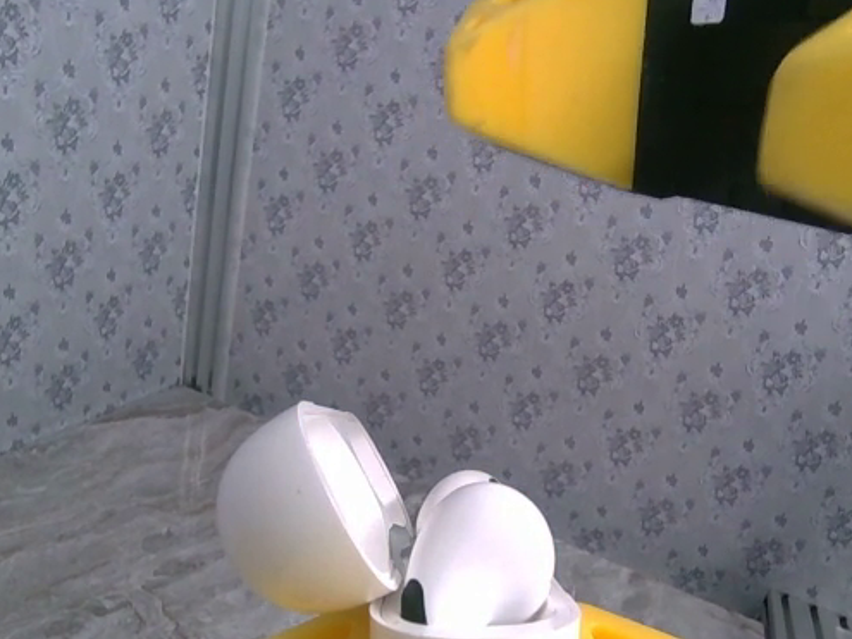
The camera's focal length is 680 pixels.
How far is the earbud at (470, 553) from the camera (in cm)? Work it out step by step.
Actual size ≈ 1.4 cm
Opposite edges: (417, 541), (552, 573)
Apparent size = √((552 − 417)² + (573 − 541)²) = 139 px
Distance = focal length × actual size ÷ apparent size = 680 × 1.4 ÷ 139 = 6.8 cm
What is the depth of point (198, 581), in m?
0.533
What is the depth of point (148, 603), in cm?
49.9
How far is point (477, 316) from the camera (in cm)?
72.8
